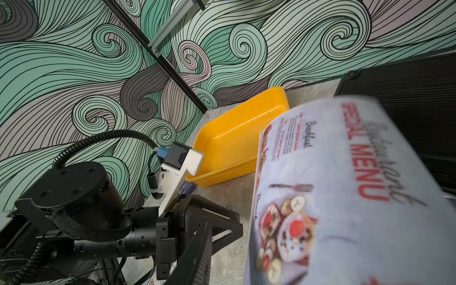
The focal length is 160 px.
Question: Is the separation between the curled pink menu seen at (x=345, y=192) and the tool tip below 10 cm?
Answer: Yes.

